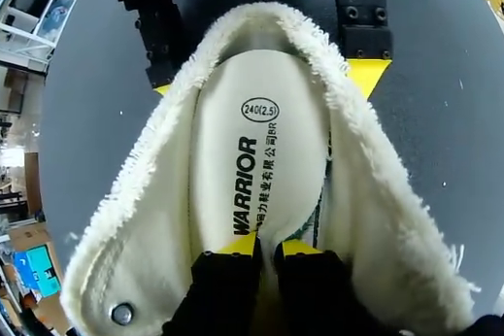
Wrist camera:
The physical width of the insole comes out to 7 cm.
